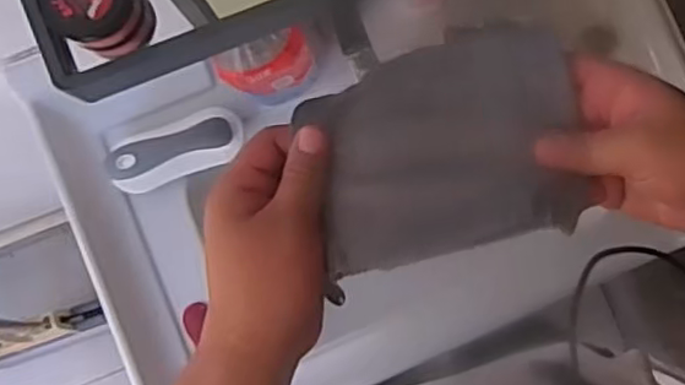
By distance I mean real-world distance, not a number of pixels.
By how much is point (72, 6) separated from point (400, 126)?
0.761 ft

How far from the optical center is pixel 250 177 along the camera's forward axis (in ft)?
1.388

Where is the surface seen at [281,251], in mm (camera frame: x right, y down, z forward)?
(-29, 31, 405)

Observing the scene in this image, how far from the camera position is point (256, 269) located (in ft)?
1.320

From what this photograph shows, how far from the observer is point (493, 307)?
76.0 centimetres

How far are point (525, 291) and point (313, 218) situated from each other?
0.405m

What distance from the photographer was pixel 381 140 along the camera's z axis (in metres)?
0.414

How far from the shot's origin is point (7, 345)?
4.652 ft

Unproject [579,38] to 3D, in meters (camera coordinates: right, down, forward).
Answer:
(0.261, -0.168, 0.774)

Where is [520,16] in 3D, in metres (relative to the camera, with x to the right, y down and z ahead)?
(0.197, -0.193, 0.782)

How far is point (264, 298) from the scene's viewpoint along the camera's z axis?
40.0cm

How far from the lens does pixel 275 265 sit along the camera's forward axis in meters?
0.403

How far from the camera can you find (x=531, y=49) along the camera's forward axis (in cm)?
41.8

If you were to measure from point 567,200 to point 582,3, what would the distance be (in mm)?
445

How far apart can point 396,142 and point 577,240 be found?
0.404m

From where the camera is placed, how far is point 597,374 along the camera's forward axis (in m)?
0.532
